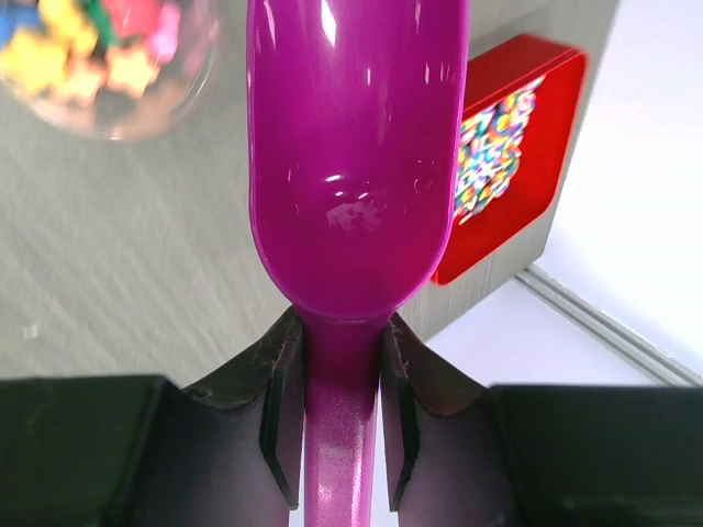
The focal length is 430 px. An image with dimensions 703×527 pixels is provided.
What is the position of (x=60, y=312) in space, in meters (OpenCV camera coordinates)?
(-0.184, 0.031, 0.268)

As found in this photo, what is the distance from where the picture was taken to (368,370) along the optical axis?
0.125 metres

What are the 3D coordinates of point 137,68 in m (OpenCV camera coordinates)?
(-0.102, -0.092, 0.202)

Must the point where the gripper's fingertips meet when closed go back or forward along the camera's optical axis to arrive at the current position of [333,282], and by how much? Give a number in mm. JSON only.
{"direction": "back", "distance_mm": 33}

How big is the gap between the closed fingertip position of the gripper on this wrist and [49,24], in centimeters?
16.7

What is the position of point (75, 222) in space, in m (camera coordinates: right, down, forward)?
(-0.158, -0.023, 0.243)

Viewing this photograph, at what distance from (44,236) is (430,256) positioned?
0.227m

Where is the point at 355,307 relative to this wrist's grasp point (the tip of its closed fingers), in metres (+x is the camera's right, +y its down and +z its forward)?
(0.003, -0.006, -0.035)

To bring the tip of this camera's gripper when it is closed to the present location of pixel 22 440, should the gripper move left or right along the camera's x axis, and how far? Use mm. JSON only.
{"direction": "left", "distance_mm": 22}

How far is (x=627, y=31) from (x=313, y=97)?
50.3 centimetres

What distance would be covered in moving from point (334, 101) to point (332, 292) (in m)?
0.050

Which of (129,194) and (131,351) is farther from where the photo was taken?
(131,351)

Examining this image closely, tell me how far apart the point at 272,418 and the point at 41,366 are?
0.289 m

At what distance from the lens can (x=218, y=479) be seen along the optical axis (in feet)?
0.173

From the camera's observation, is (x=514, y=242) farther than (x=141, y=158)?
Yes

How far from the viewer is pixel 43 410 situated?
1.30 inches

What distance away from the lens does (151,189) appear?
0.259 metres

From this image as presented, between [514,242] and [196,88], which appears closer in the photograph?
[196,88]

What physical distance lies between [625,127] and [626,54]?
8.3 cm

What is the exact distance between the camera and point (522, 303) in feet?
2.353

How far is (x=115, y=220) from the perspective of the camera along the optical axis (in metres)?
0.257

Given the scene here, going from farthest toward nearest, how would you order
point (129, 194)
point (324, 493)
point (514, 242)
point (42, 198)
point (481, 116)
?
point (514, 242), point (481, 116), point (129, 194), point (42, 198), point (324, 493)

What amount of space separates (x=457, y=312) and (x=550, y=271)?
207 millimetres

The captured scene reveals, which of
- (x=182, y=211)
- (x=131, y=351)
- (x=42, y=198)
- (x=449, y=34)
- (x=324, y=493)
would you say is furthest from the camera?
(x=131, y=351)

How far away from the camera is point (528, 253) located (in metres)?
0.679

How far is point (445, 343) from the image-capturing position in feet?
2.211

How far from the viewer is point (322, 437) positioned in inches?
5.14
